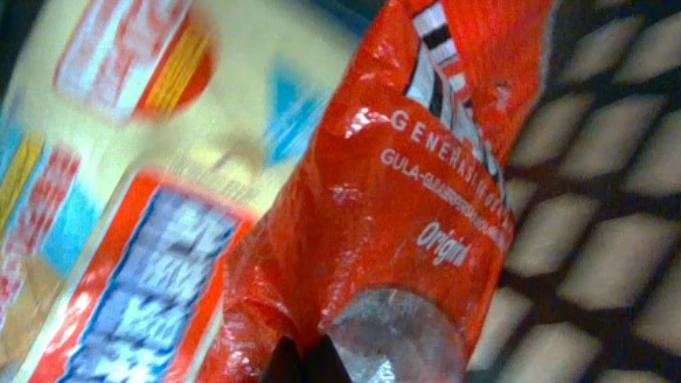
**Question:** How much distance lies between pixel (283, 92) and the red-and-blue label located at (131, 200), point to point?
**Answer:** approx. 5.1 centimeters

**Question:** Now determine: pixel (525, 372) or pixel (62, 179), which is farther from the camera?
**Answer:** pixel (525, 372)

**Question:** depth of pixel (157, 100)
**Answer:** approx. 11.5 centimeters

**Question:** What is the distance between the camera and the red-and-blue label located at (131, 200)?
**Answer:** approx. 11.7 centimeters

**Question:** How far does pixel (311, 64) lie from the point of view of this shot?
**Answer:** approx. 12.8 centimeters

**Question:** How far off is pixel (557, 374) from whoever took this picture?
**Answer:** approx. 12.3 centimeters

